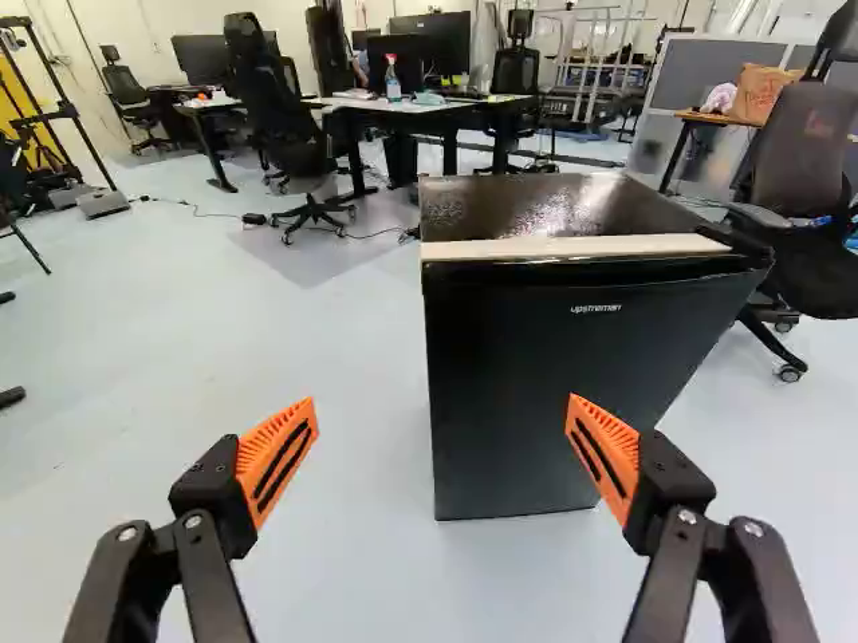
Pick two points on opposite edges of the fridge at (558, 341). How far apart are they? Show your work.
True size: about 46.2 cm
Edge pixels: (427, 348), (724, 333)
Size in pixels = sqrt((724 - 427)^2 + (348 - 333)^2) = 297 px
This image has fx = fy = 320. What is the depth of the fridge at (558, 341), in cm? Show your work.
Depth = focal length * true size / size in pixels = 320 * 46.2 / 297 = 49.8 cm
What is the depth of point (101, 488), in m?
0.957
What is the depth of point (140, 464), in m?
1.020
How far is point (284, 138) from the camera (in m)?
1.736
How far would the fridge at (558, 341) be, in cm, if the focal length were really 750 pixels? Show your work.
Depth = focal length * true size / size in pixels = 750 * 46.2 / 297 = 116.7 cm
